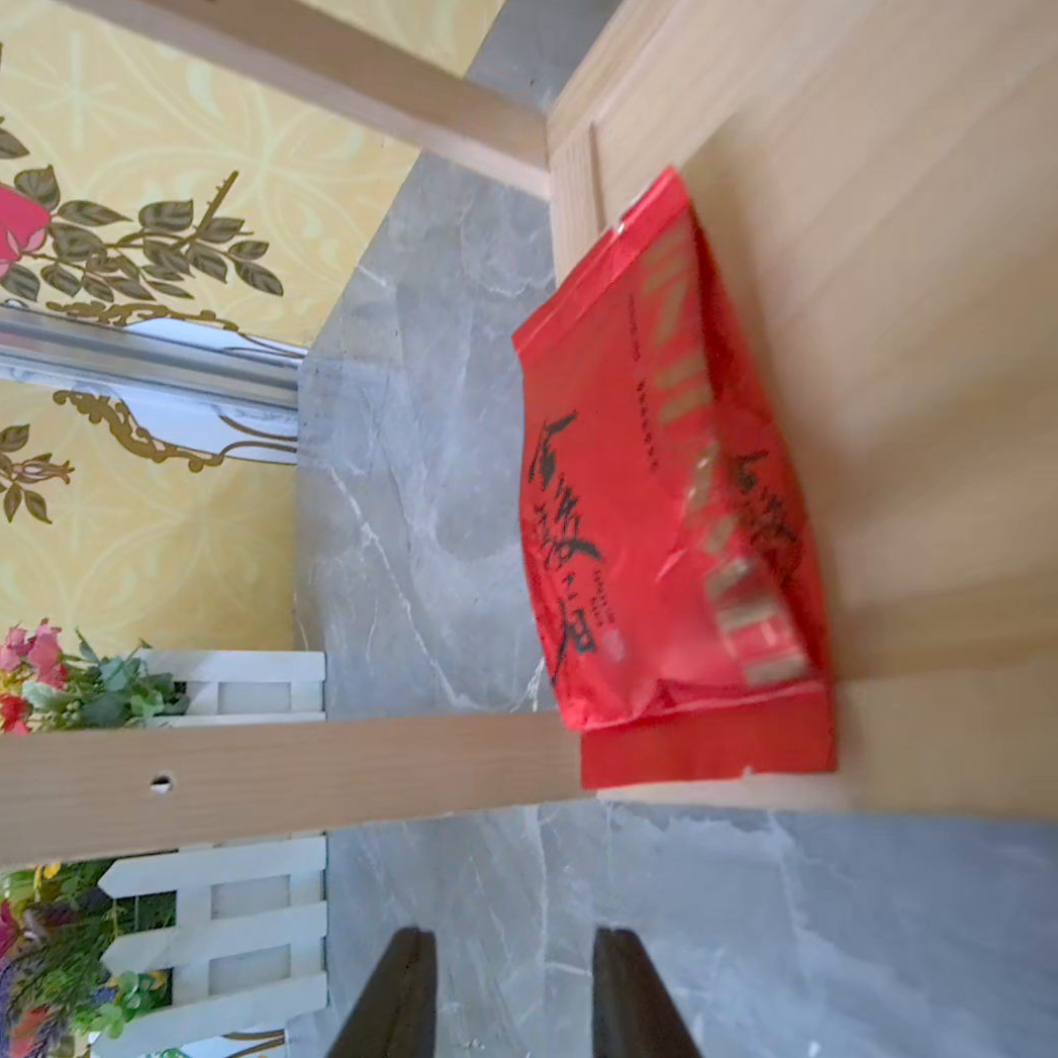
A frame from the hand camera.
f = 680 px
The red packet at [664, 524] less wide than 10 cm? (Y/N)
Y

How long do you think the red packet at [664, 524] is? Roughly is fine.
Probably 11 cm.

